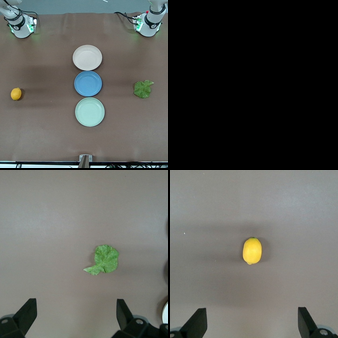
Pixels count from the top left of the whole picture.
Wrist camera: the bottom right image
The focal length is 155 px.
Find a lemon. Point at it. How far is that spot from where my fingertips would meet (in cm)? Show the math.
Where the fingertips would meet: at (252, 310), depth ≈ 16.4 cm
Lemon: at (252, 251), depth ≈ 48.7 cm
Ahead = object depth - fingertip depth = 48.7 - 16.4 = 32.3 cm
Right of the fingertips ≈ -2.2 cm
Down from the fingertips ≈ -6.9 cm
Distance = sqrt(ahead^2 + right^2 + down^2) = sqrt(32.3^2 + (-2.2)^2 + (-6.9)^2) = 33.1 cm
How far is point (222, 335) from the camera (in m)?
0.65
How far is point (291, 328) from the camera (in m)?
0.62
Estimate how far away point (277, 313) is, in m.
0.60
